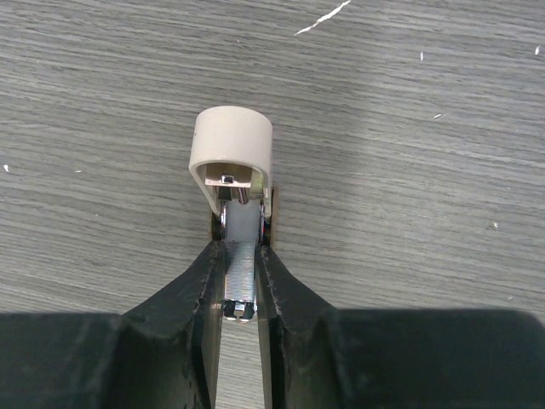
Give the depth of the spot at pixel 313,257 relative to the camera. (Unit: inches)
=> approximately 6.7 inches
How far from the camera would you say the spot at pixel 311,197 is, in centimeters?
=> approximately 16.5 centimeters
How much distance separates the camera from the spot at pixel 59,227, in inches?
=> approximately 6.8 inches
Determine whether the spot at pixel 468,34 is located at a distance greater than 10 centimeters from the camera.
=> yes
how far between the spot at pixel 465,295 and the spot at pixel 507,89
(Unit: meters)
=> approximately 0.089 meters
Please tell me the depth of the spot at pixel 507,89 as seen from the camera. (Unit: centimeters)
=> approximately 15.4 centimeters
